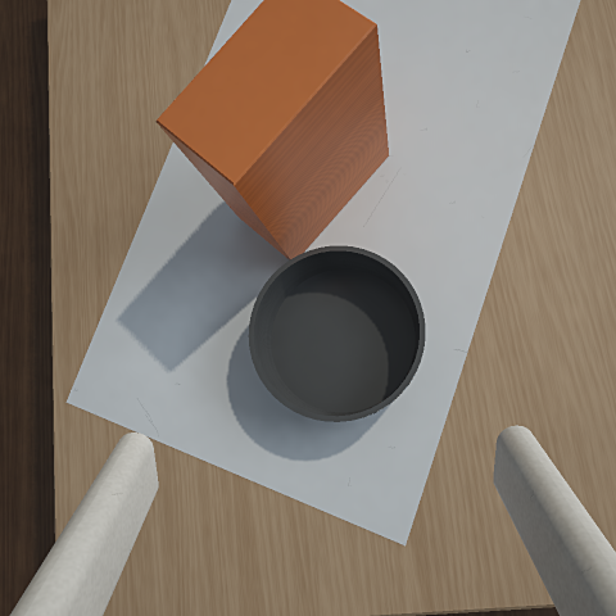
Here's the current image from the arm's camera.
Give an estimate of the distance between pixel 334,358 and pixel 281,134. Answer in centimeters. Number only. 13.7
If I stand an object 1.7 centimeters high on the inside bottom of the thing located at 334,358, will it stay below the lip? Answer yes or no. Yes
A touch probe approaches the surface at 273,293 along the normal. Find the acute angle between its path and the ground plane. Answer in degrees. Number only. 4
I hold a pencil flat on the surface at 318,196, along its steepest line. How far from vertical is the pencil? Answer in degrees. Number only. 0
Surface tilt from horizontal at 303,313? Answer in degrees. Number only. 0
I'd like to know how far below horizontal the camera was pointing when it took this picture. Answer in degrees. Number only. 74
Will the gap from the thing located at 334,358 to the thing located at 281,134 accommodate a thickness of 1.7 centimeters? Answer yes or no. No
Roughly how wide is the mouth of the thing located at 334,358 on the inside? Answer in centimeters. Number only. 8.8
